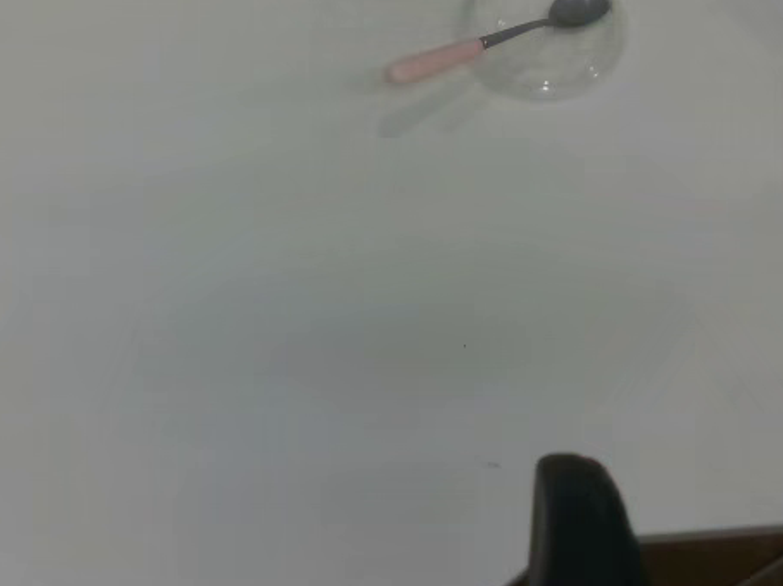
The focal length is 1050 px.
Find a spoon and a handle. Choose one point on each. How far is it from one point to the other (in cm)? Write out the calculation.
Spoon: at (583, 4), depth ≈ 57.7 cm
Handle: at (426, 64), depth ≈ 56.8 cm
Offset in the image plane ≈ 9.2 cm
Depth offset = 57.7 − 56.8 = 0.9 cm
Distance = √(offset in the image plane² + depth offset²) = √(9.2² + 0.9²) = 9.2 cm
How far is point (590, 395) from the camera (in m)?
0.485
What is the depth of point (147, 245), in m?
0.529
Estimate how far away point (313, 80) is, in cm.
56.9
